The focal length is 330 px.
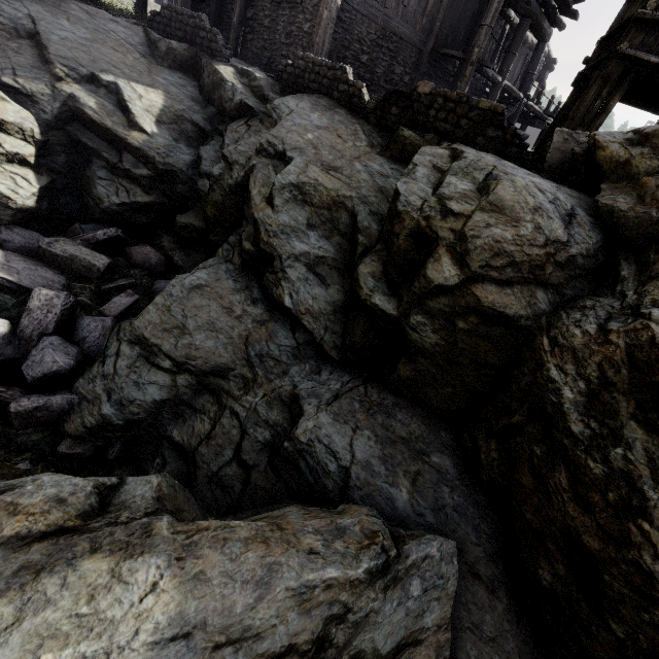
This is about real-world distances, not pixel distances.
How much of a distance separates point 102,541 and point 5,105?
341 inches

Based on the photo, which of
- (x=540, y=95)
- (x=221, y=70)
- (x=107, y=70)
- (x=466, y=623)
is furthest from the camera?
(x=540, y=95)

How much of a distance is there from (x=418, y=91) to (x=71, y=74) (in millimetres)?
7590

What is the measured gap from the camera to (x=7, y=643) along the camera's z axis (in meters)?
1.89

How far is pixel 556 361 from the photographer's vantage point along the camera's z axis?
3.42 m

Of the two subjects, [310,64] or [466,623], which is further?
[310,64]

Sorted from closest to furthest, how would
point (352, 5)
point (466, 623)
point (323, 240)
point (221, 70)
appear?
1. point (466, 623)
2. point (323, 240)
3. point (221, 70)
4. point (352, 5)

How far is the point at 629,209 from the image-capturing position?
12.4ft

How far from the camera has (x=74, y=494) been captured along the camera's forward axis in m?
2.63

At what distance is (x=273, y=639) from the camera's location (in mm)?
2346

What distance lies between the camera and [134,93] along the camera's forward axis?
7789 mm

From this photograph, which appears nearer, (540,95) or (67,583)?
(67,583)

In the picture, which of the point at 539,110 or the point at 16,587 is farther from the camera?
the point at 539,110

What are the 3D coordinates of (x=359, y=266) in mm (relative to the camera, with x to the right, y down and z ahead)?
(439, -914, 4758)

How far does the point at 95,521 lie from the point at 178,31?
12.4m

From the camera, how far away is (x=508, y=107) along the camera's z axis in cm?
1434

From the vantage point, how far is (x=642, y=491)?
265cm

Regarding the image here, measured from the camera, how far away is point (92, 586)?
221cm

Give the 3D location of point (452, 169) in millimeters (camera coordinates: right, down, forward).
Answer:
(1634, -2126, 4375)

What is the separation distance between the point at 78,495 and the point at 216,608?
1425 millimetres

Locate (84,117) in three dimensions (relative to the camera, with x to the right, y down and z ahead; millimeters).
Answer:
(-5535, -4789, 7457)

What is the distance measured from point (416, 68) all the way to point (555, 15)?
576cm

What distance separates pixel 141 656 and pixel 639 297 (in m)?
5.10
